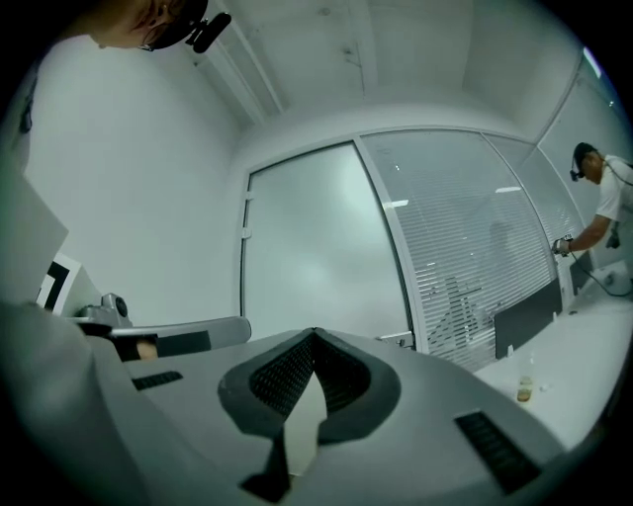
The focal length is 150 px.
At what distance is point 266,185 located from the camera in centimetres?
106.3

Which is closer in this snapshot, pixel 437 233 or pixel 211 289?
pixel 437 233

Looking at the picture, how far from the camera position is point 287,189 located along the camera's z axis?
39.11 inches

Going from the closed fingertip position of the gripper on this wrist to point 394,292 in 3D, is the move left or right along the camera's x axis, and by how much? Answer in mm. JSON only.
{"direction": "right", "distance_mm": 377}

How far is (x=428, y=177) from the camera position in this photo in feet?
2.426

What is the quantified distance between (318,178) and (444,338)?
45.96 inches

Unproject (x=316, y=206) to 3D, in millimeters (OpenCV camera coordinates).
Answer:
(-3, -299, 892)

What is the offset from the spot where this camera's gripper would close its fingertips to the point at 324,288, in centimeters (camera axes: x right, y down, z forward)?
(5.0, 11.7, 63.9)

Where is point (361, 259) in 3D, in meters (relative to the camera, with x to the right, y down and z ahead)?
(0.228, 0.024, 0.738)

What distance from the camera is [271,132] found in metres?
1.267

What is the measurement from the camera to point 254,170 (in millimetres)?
1127

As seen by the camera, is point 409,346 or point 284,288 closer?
point 409,346

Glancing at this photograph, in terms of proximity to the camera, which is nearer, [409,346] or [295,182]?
[409,346]

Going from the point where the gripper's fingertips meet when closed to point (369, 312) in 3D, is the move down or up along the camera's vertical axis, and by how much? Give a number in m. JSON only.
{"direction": "down", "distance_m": 0.223}

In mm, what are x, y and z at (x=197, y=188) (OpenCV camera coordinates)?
(-906, -506, 905)

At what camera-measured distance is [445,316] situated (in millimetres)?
546

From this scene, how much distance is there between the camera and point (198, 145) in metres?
0.897

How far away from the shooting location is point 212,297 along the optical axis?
87.8cm

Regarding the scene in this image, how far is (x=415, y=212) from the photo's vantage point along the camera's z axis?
0.711 m

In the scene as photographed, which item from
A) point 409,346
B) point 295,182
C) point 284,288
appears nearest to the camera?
point 409,346

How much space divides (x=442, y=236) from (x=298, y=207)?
0.852m

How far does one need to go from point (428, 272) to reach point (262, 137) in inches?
72.25

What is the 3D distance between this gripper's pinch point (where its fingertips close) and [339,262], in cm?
66.8

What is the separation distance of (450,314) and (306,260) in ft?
2.587

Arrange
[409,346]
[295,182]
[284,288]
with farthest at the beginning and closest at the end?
[295,182], [284,288], [409,346]

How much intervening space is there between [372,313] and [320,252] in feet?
1.329

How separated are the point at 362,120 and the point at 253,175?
3.501ft
